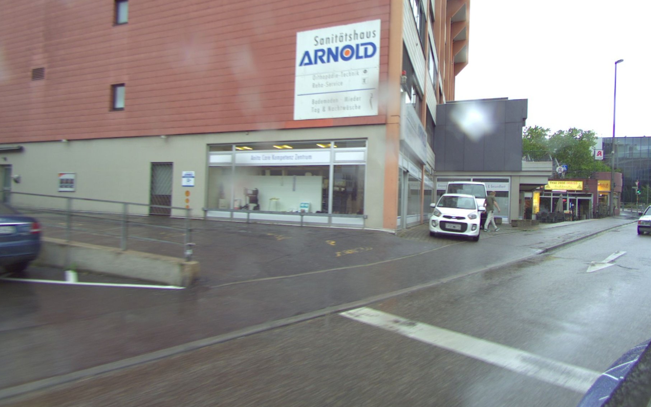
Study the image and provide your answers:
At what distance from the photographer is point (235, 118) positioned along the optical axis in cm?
1336

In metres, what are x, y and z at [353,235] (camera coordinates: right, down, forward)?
(0.81, 0.87, 10.14)

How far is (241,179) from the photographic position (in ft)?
47.5

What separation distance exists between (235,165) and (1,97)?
15.0 m

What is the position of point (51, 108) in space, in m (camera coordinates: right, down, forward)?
(-13.34, -4.45, 17.35)

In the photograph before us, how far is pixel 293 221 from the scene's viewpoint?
12589mm

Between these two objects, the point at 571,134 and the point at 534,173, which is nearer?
the point at 534,173

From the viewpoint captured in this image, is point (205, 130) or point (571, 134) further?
point (571, 134)

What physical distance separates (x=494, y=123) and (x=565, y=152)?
5463 centimetres

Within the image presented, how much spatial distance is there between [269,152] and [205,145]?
2.88 metres

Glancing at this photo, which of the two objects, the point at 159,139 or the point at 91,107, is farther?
the point at 91,107

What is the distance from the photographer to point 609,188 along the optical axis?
32242 millimetres

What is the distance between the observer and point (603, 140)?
77137 mm

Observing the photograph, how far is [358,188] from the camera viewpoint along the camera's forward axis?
1260 cm

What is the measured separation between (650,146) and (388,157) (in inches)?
3647

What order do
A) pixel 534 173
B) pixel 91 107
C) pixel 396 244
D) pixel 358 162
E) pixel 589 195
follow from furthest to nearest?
pixel 589 195 > pixel 534 173 > pixel 91 107 > pixel 358 162 > pixel 396 244

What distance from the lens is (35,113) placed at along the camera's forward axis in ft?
58.5

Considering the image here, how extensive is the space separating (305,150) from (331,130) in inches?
47.0

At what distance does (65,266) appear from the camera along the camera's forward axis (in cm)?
697

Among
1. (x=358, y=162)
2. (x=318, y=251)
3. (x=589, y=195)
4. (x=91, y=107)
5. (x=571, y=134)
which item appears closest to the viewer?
(x=318, y=251)

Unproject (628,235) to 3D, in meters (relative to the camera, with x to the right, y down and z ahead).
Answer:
(13.09, 1.31, 15.31)

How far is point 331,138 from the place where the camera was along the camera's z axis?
1212cm

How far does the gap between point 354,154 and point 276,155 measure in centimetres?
295
